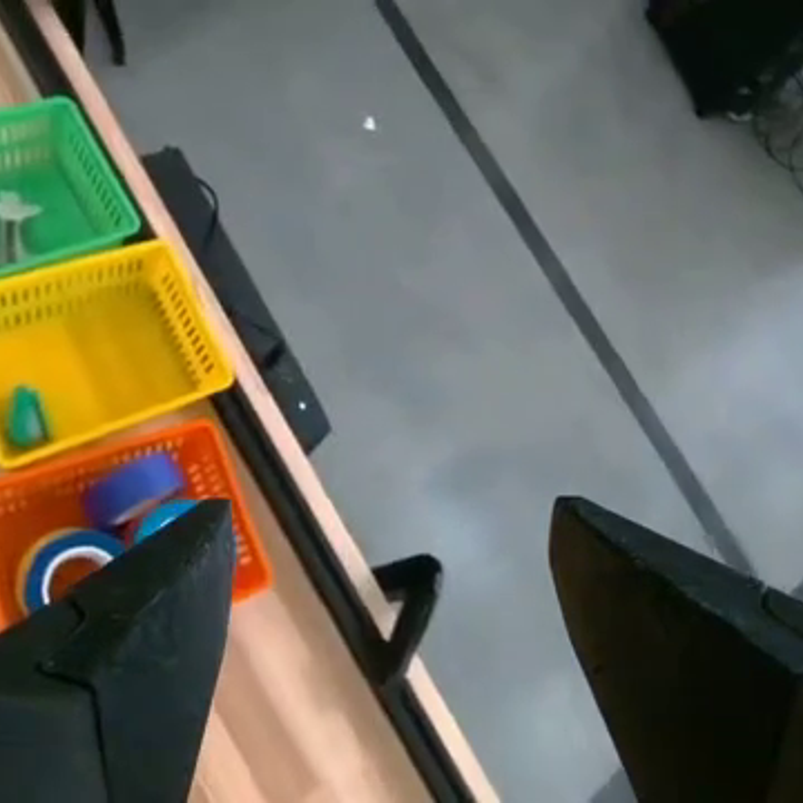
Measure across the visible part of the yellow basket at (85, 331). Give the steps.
True span ~ 11.5 cm
Edges: (52, 265), (115, 430)
Span in pixels = sqrt((115 - 52)**2 + (430 - 265)**2) = 177 px
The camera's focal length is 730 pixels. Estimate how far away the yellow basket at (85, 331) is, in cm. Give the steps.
Distance = focal length * true span / span in pixels = 730 * 11.5 / 177 = 47.4 cm
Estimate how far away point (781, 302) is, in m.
2.243
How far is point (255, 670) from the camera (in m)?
0.477
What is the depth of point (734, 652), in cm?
6.6
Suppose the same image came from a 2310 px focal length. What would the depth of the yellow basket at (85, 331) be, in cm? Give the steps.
Distance = focal length * true span / span in pixels = 2310 * 11.5 / 177 = 150.1 cm
